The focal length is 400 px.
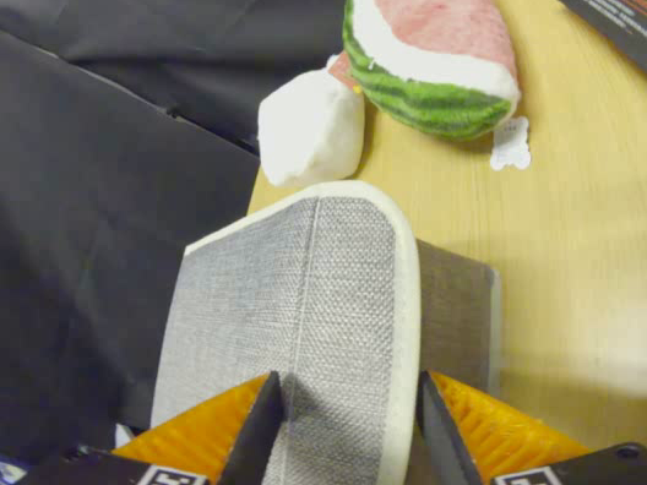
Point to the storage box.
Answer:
(456, 299)

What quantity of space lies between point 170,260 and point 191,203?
0.173 meters

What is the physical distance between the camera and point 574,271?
0.766 feet

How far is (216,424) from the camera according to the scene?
10.6 cm

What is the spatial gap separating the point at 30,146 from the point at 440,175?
3.029 ft

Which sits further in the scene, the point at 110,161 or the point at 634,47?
the point at 110,161

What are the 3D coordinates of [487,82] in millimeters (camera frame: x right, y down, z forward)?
(116, -130, 243)

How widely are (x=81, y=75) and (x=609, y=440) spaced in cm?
116.9

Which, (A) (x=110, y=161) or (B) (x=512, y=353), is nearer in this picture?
(B) (x=512, y=353)

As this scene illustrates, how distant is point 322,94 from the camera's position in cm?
41.2

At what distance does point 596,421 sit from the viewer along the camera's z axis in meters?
0.176

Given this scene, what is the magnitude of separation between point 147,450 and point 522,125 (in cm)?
35.5

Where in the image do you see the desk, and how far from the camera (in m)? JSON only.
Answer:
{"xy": [623, 176], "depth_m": 0.219}

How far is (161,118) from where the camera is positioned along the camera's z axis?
35.64 inches

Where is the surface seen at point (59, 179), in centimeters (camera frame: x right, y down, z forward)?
(-64.2, -15.2, 78.2)

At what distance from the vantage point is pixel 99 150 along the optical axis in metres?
0.829

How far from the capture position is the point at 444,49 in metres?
0.256

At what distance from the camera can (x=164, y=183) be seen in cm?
92.9

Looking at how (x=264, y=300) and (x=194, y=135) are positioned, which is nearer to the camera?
(x=264, y=300)
